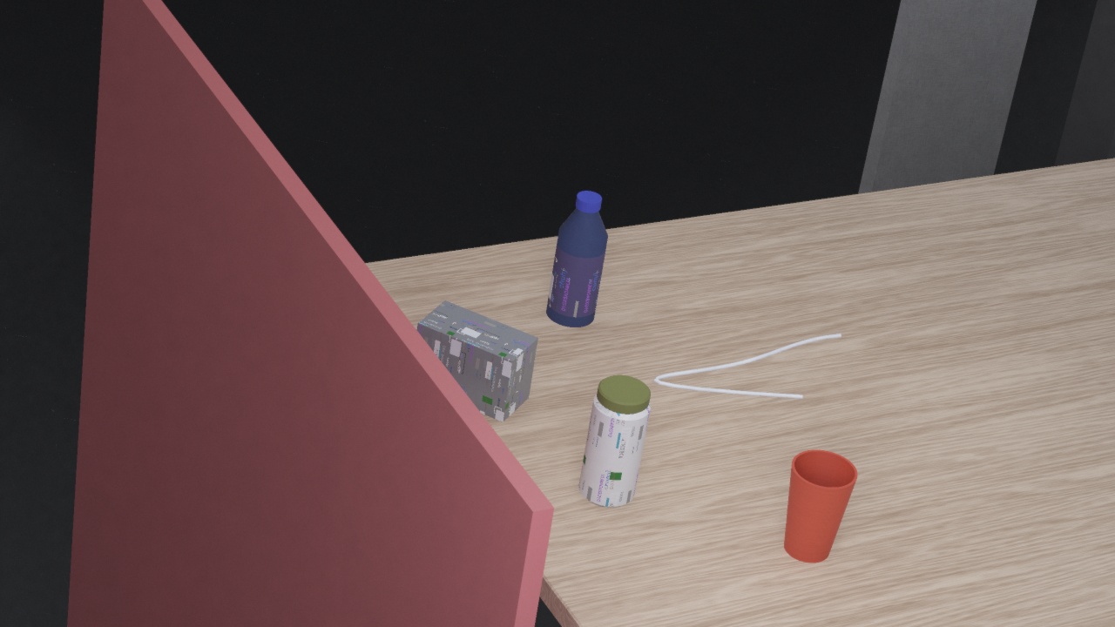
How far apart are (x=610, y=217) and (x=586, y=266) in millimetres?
2019

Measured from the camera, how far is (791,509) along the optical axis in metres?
3.123

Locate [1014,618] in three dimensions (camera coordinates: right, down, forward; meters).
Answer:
(0.494, 0.330, 3.111)

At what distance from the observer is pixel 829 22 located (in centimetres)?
631.3

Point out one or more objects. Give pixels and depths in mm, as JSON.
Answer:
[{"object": "jar", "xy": [615, 441], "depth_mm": 3127}, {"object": "cup", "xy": [816, 502], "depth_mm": 3093}]

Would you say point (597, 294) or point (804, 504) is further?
point (597, 294)

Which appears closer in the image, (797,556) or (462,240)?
(797,556)

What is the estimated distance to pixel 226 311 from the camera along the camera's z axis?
2980 mm

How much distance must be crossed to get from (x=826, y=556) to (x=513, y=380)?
0.412 meters

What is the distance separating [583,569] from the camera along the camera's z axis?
308.1cm

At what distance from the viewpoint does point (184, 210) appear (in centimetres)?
305.4

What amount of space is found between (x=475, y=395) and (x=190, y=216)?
437 mm

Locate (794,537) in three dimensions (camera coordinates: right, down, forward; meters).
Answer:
(0.258, 0.244, 3.135)

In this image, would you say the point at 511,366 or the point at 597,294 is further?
the point at 597,294

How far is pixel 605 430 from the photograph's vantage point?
312.5 cm

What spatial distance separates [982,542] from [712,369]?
16.22 inches

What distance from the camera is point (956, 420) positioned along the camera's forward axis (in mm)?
3430

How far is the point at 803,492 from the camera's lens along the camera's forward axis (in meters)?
3.094
